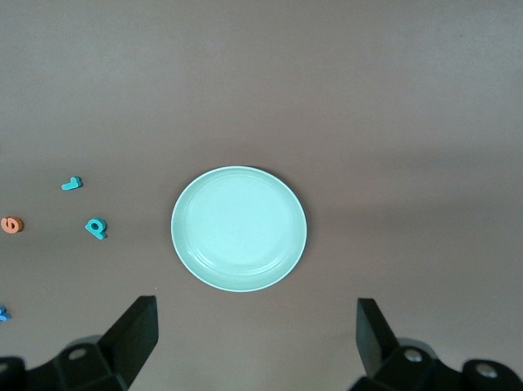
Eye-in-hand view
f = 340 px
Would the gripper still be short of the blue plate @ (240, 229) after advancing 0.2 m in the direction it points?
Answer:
yes
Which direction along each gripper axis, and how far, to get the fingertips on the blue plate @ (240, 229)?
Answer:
0.050 m to the left, 0.053 m down, 0.350 m forward
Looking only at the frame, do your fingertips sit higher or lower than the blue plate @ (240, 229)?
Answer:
lower
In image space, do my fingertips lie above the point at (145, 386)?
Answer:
yes
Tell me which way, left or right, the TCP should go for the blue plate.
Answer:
left
